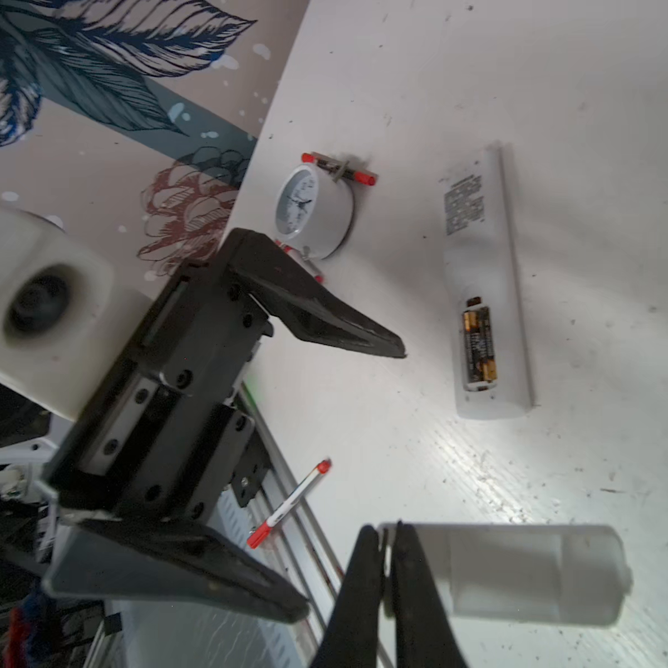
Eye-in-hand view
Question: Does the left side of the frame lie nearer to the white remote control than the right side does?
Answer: No.

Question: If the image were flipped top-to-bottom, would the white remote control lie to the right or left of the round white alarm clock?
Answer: Right.

